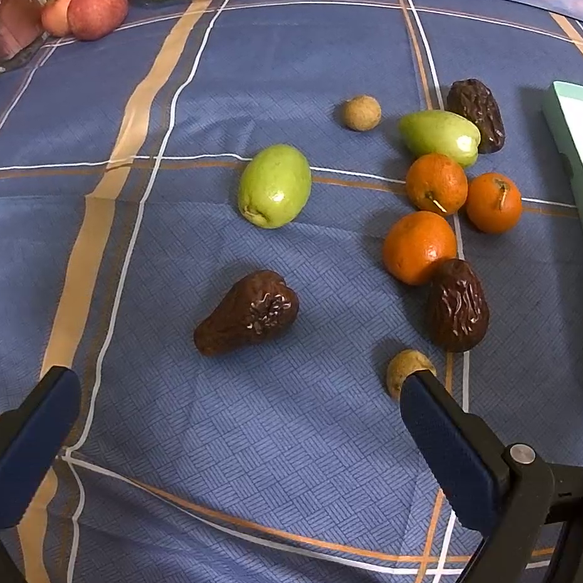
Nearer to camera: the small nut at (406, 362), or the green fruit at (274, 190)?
The small nut.
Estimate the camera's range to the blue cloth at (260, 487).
161 millimetres.
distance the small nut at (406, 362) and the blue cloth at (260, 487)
91 millimetres.
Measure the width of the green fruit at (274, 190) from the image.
38 millimetres.
